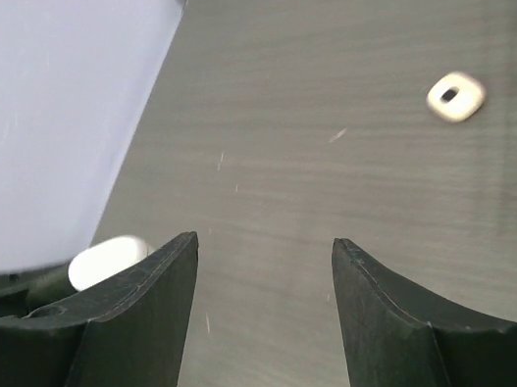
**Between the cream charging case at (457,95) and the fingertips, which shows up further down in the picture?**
The fingertips.

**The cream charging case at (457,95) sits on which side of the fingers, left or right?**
Right.

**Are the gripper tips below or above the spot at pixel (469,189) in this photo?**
Below.

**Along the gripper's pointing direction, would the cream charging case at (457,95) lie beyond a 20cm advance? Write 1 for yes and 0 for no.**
1

